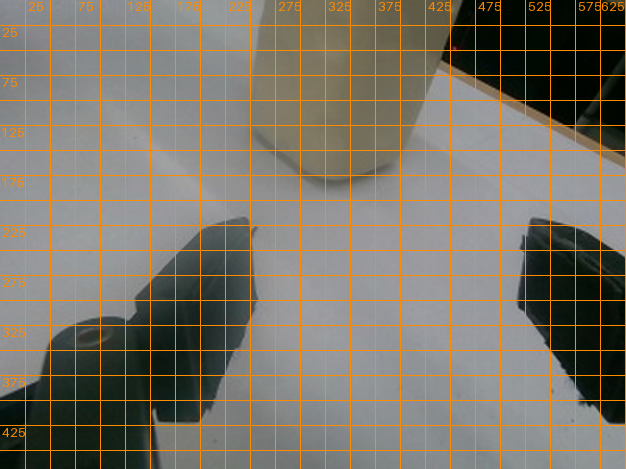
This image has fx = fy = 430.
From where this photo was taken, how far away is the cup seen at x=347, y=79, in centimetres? About 19.7 cm.
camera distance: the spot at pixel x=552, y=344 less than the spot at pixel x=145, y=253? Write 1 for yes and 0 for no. 1
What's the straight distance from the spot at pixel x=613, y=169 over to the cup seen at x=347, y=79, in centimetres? Roughly 29.5 cm.
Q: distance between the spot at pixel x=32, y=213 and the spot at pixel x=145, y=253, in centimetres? Roughly 5.0 cm.
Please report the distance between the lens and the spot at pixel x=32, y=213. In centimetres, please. I'd say 18.8 cm.
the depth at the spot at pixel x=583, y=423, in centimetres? Estimated at 15.9 cm.
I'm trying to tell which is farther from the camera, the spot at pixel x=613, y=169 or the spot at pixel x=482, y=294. My answer is the spot at pixel x=613, y=169.
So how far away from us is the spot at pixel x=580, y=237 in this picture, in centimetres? 8.5 cm, roughly.
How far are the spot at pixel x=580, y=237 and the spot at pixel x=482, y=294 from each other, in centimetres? It's about 12.5 cm.
